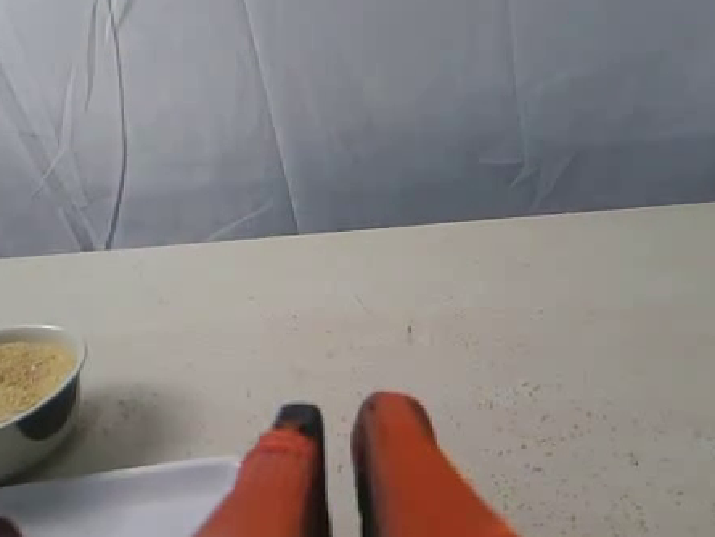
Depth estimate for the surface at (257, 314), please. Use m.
The camera is 0.604 metres from the surface at (257, 314).
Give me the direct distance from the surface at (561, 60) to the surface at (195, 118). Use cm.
That's roughly 37.0 centimetres.
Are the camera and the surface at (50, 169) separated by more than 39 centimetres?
yes
